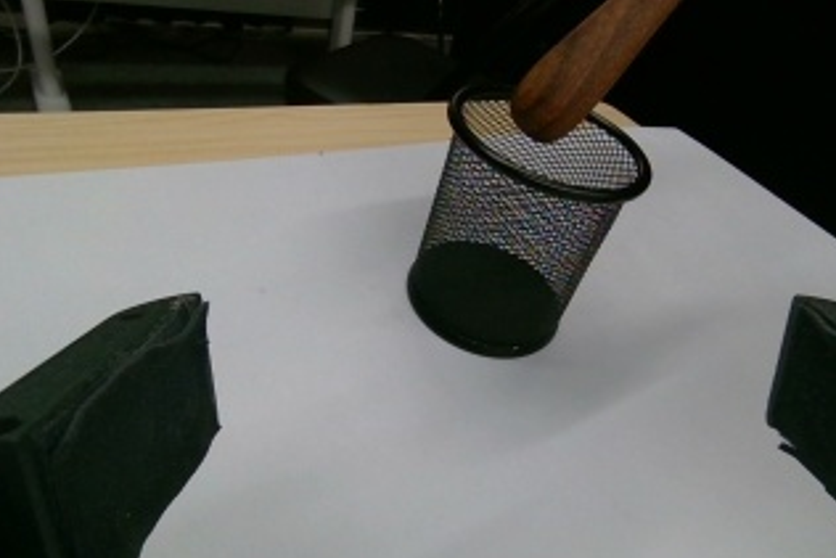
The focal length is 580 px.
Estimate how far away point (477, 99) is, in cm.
25.5
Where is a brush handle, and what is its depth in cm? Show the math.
Pixel: (564, 83)
Endpoints: (570, 33), (615, 78)
Apparent span = √((615 - 570)² + (78 - 33)²) = 64 px
Real span ≈ 2.5 cm
Depth = focal length · real span / apparent span = 580 · 2.5 / 64 = 22.7 cm
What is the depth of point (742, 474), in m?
0.270
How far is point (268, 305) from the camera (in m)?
0.264
